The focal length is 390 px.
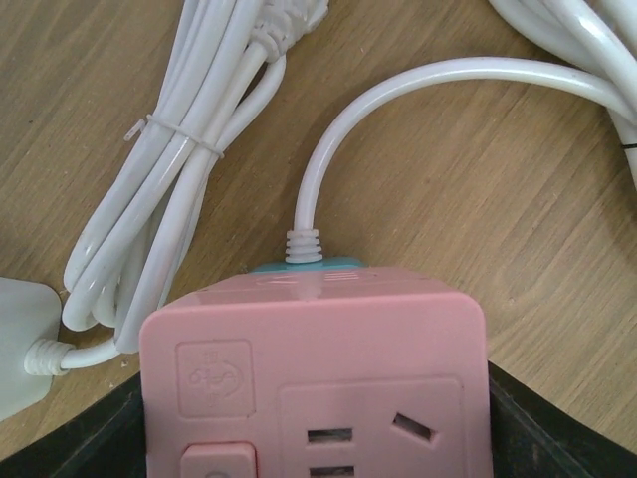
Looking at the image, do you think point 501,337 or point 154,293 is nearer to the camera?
point 154,293

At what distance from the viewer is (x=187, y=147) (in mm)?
118

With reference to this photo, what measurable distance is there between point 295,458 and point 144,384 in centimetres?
2.9

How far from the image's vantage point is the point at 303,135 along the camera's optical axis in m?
0.15

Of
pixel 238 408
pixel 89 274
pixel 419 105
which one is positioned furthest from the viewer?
pixel 419 105

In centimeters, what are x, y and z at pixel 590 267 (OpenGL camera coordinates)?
(10.6, -1.0, -15.1)

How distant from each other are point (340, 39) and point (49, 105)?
0.12 meters

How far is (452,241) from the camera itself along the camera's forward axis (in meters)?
0.15

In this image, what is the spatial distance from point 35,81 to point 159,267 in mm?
101

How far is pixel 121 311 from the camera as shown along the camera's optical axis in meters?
0.12

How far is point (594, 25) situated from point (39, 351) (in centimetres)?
21.3

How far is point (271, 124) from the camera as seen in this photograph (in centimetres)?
15.1

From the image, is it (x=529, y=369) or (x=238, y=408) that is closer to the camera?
(x=238, y=408)

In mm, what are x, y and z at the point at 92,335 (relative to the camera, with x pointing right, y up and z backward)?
(-89, -37, -151)

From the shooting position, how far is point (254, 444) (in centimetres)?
6.7

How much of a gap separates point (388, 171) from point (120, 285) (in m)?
0.10

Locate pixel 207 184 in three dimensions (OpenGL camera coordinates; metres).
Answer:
(-0.044, 0.022, -0.151)

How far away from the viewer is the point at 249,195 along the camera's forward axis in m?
0.15

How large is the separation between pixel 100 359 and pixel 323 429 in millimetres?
108

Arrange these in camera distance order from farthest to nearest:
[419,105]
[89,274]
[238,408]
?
[419,105], [89,274], [238,408]

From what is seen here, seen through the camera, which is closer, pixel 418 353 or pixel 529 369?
pixel 418 353

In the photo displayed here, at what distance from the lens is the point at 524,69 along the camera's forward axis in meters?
0.13

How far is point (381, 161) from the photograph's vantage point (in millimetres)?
151
